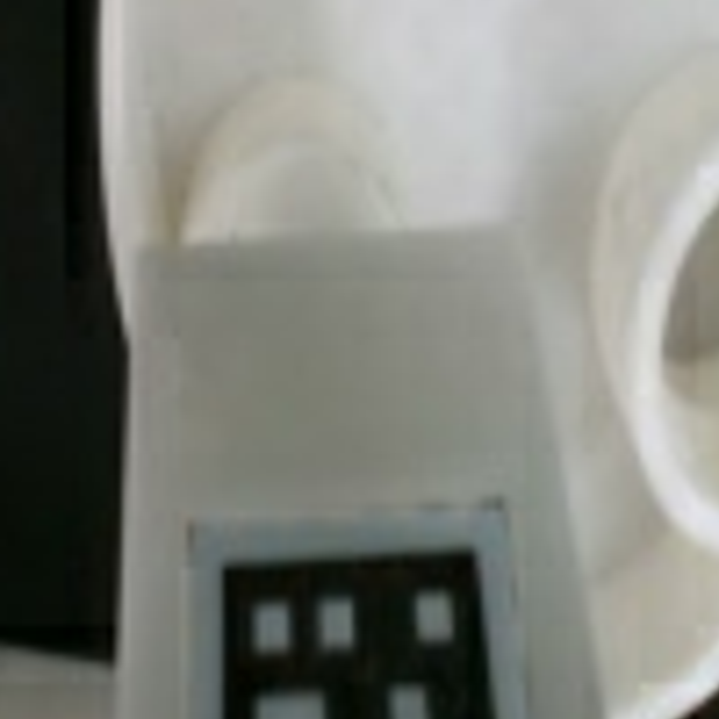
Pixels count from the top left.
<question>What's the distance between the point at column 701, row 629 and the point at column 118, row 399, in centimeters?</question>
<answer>8.4 centimeters</answer>
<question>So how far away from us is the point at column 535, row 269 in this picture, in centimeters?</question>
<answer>16.0 centimeters</answer>
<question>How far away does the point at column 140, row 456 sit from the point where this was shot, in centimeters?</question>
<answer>9.0 centimeters</answer>
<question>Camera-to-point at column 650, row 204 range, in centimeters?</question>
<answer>14.2 centimeters</answer>
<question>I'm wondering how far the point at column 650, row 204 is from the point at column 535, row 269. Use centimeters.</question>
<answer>2.2 centimeters</answer>
